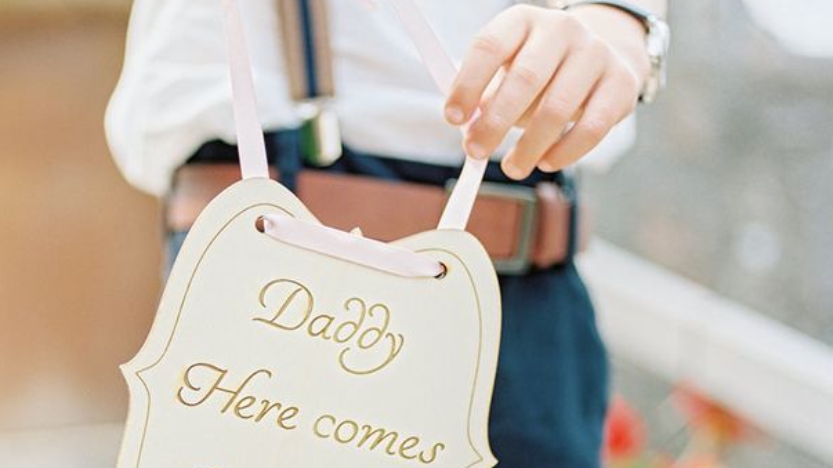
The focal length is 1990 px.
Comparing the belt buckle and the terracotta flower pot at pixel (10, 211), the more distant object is the terracotta flower pot.
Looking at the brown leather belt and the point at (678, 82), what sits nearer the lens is the brown leather belt.
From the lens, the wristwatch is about 100 cm away.
